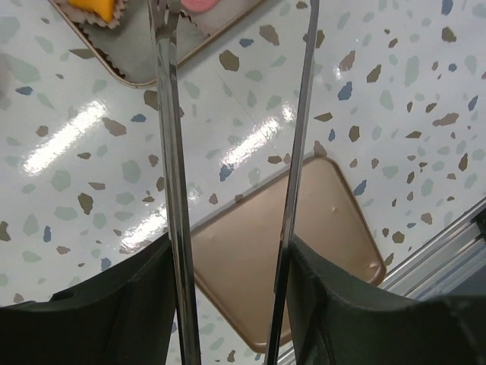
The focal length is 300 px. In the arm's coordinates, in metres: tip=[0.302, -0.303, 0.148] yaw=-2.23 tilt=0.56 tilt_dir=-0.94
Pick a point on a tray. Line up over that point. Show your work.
Tray: pixel (235, 246)
Spot straight below the gripper: (212, 167)
Error right in the image ≈ 0.022 m
Error up in the image ≈ -0.085 m
Image right, in the arm's axes = (cos(yaw), sin(yaw)) = (cos(-2.23), sin(-2.23)) = (-0.612, -0.790)
Image up, in the arm's axes = (-sin(yaw), cos(yaw)) = (0.790, -0.612)
Move = error right × image right + error up × image up = 0.022 × (-0.612, -0.790) + (-0.085) × (0.790, -0.612) = (-0.081, 0.035) m
New position = tip + move = (0.302, -0.303) + (-0.081, 0.035) = (0.221, -0.268) m
Distance to move = √((-0.081)² + 0.035²) = 0.088 m
Lined up before the move (within 0.02 m)? 0.088 ≥ 0.02, so no
